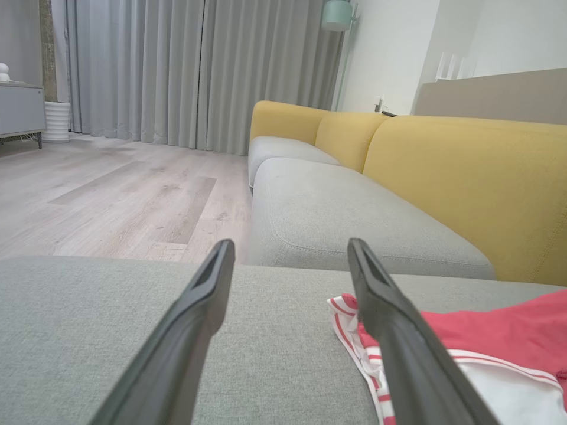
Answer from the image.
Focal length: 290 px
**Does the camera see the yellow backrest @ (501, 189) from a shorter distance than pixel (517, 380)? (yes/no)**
no

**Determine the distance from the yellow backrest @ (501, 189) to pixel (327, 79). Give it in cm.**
approximately 311.7 centimeters

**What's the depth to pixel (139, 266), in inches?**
approximately 14.5 inches

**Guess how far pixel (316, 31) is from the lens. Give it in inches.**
approximately 129.3 inches

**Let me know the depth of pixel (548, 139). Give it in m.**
approximately 0.664 meters

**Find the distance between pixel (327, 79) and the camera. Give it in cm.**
approximately 346.6 centimeters

